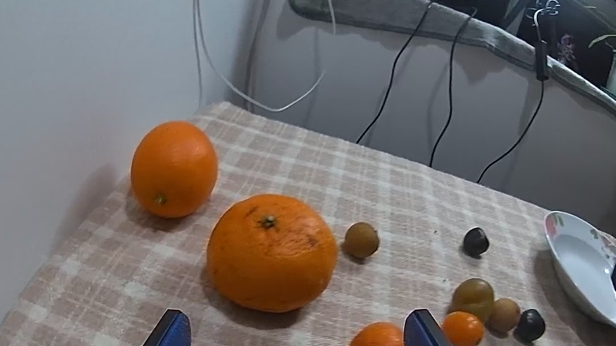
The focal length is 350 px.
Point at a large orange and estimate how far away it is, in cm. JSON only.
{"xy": [271, 250], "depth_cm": 17.3}
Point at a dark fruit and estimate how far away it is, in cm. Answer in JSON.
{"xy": [476, 242], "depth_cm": 27.5}
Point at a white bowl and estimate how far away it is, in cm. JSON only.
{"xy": [587, 258], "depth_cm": 30.4}
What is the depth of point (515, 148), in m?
0.53
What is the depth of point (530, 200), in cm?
58.2
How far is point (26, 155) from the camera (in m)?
0.15
